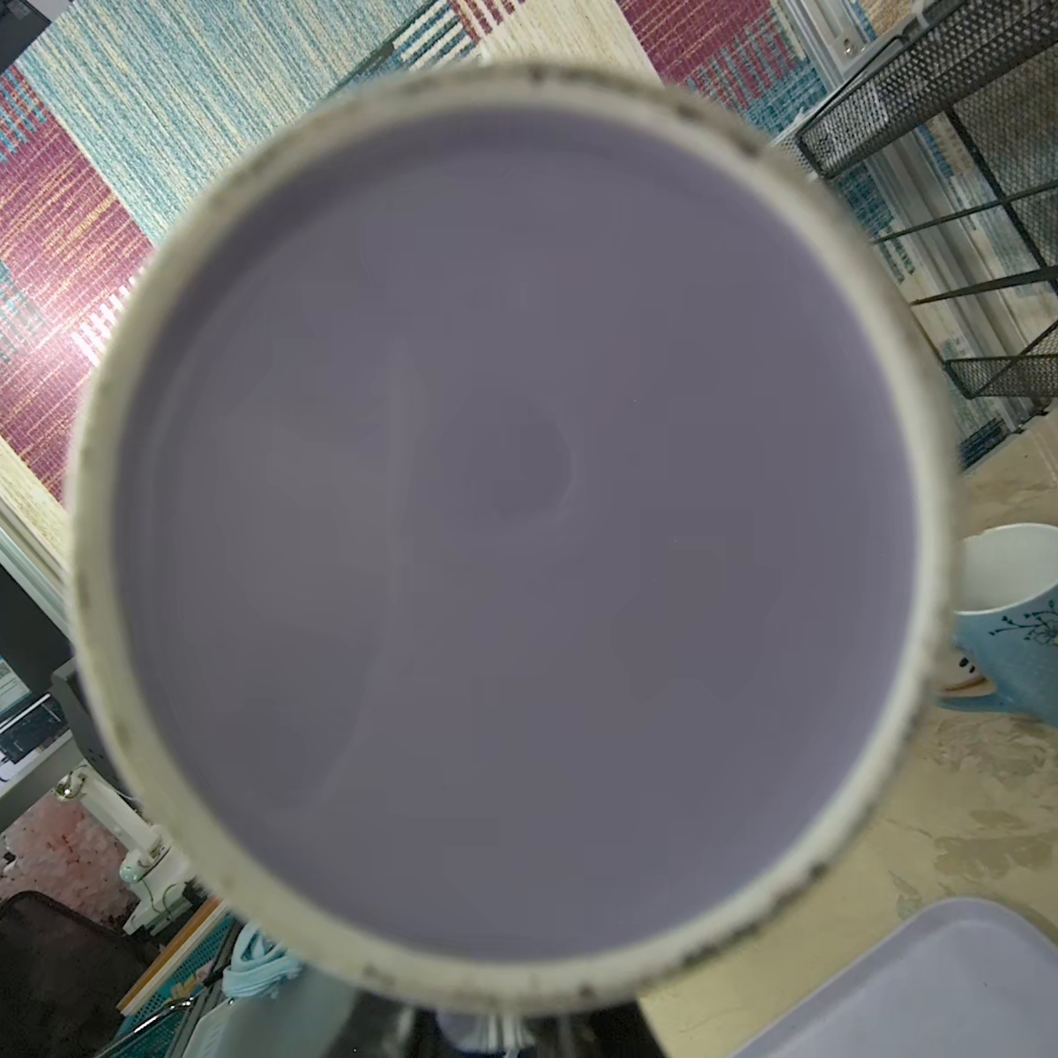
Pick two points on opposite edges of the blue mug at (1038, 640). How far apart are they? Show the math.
Actual span ~ 11.2 cm
Opposite edges: (1027, 715), (1057, 527)
Span in pixels = sqrt((1057 - 1027)**2 + (715 - 527)**2) = 190 px
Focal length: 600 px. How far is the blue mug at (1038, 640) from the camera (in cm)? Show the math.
Depth = focal length * actual span / span in pixels = 600 * 11.2 / 190 = 35.4 cm
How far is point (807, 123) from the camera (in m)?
0.543
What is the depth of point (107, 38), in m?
0.612
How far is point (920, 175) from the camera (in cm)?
63.0
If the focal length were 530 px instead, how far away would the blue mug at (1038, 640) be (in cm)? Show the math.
Depth = focal length * actual span / span in pixels = 530 * 11.2 / 190 = 31.2 cm
